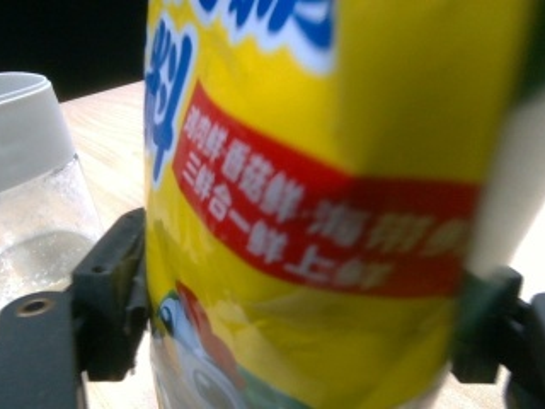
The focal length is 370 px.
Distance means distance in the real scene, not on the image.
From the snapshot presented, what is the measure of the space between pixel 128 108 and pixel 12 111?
0.34 m

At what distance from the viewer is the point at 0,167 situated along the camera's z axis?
0.464 feet

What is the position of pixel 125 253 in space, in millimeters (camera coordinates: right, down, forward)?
(-30, 10, 73)

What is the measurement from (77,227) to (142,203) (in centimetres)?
8.4

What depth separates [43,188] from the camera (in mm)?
159

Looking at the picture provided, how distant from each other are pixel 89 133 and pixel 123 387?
0.33m

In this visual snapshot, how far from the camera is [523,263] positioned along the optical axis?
18.1 cm

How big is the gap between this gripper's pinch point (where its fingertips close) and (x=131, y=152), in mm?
272

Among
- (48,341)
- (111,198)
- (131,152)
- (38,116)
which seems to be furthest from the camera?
(131,152)

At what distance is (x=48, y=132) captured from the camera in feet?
0.51

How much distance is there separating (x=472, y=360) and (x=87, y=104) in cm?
53.3

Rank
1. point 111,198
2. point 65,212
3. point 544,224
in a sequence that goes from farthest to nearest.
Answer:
point 111,198
point 544,224
point 65,212

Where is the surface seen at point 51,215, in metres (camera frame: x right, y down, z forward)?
(-0.105, 0.005, 0.167)

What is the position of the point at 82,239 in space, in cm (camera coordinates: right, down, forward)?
(-9.8, 1.8, 18.4)

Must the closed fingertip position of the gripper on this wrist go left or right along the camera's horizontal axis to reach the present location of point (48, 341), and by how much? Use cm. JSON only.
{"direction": "left", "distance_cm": 3.3}

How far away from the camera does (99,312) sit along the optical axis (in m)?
0.07

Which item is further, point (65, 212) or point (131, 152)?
point (131, 152)

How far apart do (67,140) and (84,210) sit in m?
0.04

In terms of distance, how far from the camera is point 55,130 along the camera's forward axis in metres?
0.16

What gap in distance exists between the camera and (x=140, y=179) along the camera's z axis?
0.29 m

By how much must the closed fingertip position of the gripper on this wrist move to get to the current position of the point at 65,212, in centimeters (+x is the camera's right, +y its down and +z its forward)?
(-10.0, -0.3, 6.0)

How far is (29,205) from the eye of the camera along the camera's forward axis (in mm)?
157

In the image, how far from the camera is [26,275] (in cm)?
16.9

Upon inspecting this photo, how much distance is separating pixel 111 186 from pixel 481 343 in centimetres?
27.7

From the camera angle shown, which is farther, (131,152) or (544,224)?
(131,152)
